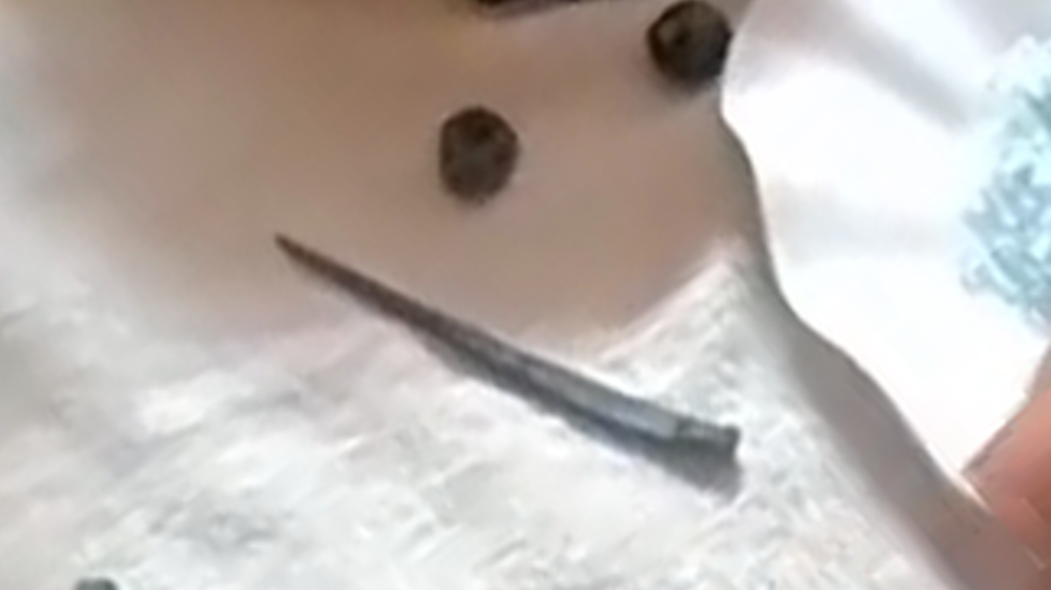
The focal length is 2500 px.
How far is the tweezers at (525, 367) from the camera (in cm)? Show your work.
Opposite edges: (280, 254), (740, 452)
True size across the view ≈ 8.8 cm
Size in the image = √((740 - 280)² + (452 - 254)²) = 501 px
Distance from the camera = focal length × true size / size in the image = 2500 × 8.8 / 501 = 43.9 cm
